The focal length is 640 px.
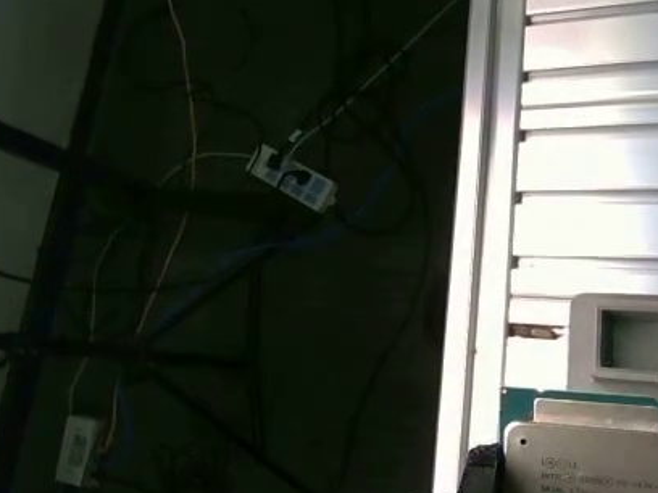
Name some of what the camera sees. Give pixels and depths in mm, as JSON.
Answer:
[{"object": "power strip", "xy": [292, 174], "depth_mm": 1441}]

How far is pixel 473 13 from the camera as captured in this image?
41.2 cm

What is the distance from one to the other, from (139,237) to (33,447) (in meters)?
0.565

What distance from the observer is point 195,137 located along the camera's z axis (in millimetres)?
1604

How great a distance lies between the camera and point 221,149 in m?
1.557

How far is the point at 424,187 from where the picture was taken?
1.289 metres

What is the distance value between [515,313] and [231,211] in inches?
46.81

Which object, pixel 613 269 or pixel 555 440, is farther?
pixel 613 269

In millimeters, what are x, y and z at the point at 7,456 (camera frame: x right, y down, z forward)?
(-776, 510, 1617)

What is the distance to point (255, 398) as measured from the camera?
1.349m

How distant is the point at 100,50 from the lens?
5.958 ft

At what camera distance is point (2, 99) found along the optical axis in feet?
5.232

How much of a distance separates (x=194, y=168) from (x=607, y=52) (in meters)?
1.312

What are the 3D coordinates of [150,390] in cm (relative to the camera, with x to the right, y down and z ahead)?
(-39.8, 32.5, 147.9)

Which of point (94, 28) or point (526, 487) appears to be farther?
point (94, 28)

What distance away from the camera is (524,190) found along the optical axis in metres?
0.373

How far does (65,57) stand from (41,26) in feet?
0.303
